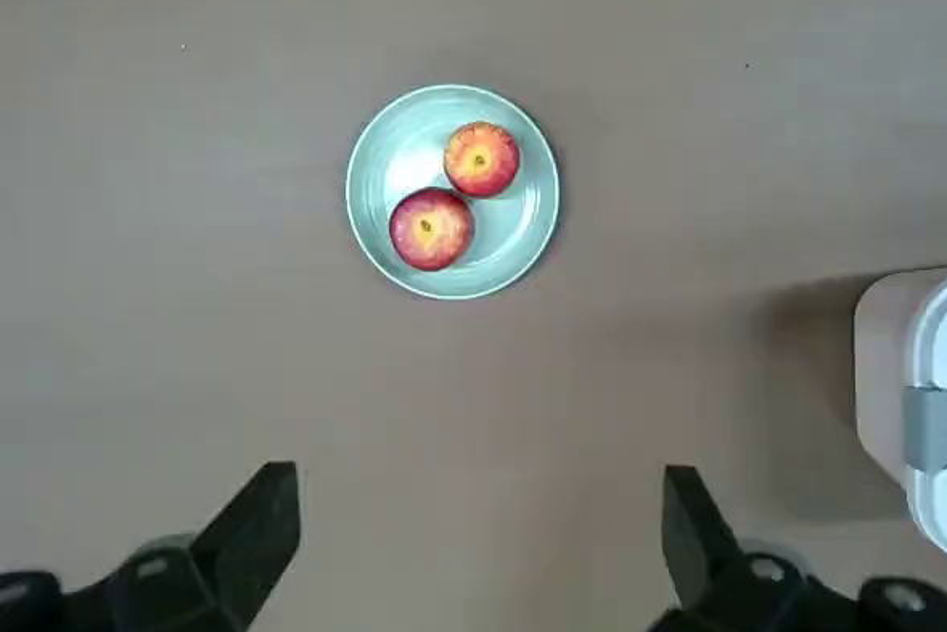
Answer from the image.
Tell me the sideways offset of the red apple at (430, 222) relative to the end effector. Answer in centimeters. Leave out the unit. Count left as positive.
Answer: 7.4
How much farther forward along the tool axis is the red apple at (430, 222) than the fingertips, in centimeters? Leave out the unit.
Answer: 39.6
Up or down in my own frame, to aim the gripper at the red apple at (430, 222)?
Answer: up
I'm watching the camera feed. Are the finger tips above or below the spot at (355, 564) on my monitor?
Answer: above
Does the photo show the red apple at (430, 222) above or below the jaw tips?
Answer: above
